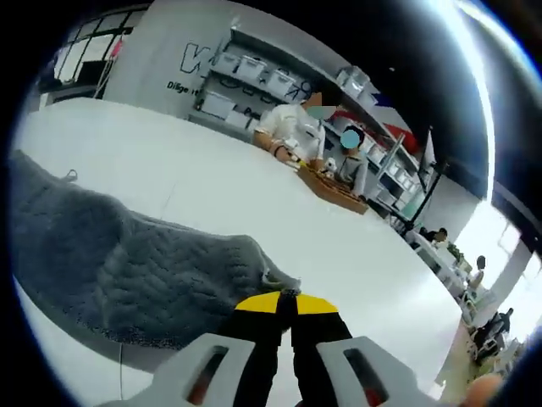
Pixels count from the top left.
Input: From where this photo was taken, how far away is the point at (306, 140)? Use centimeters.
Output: 114 cm
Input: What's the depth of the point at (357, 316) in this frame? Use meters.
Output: 0.24 m
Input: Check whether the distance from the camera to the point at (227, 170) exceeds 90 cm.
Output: nope
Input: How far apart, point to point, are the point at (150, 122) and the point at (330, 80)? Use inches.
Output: 84 in
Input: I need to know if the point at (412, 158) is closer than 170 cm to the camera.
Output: nope
